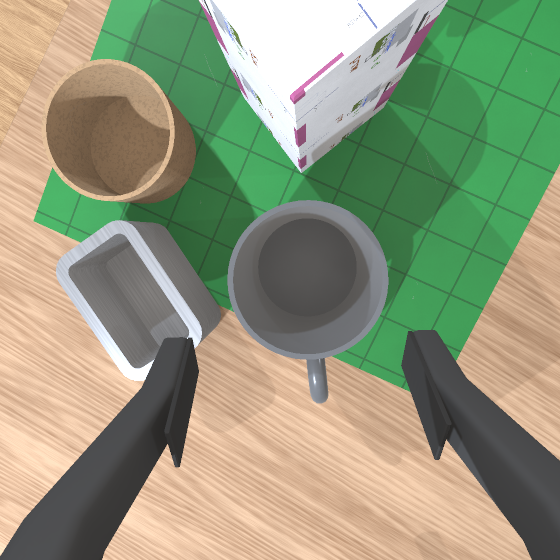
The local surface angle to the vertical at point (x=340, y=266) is 90°.
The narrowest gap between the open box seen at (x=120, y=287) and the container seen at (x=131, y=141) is 1.1cm.
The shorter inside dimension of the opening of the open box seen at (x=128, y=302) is 4.2cm.
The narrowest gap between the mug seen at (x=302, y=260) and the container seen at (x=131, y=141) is 6.1cm.
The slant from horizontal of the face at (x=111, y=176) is 0°.
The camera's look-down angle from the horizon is 82°.
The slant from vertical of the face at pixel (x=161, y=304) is 90°.
